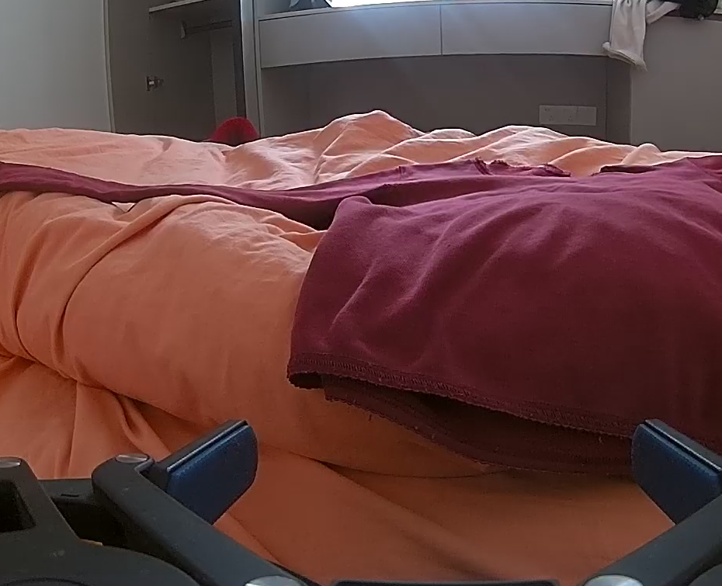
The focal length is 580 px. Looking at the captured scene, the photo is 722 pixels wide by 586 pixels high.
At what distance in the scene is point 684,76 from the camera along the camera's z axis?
5.684 ft

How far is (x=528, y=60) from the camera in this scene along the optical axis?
2322mm

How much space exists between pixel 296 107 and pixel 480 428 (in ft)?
7.616

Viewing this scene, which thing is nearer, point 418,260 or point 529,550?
point 529,550

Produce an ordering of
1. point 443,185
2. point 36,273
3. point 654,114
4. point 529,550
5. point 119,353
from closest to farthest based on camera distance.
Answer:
point 529,550, point 119,353, point 36,273, point 443,185, point 654,114

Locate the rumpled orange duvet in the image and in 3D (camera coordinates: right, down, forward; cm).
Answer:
(88, 278), at (-20.8, -1.0, 40.9)

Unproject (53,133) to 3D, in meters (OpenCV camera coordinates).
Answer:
(-0.555, -0.275, 0.902)

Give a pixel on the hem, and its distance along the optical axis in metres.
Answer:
(438, 393), 0.274 metres

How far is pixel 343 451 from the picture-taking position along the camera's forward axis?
1.043 ft

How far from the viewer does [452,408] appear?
280 millimetres

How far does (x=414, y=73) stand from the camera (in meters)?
2.440

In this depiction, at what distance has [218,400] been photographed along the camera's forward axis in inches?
13.66

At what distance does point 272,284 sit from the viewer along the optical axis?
1.180 feet

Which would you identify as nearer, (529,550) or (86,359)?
(529,550)

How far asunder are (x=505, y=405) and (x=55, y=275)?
357 mm

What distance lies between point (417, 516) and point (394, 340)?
95 mm

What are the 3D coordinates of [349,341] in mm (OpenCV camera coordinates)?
(-6, 25, 294)

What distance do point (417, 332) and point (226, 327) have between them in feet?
0.399

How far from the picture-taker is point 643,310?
0.986 feet
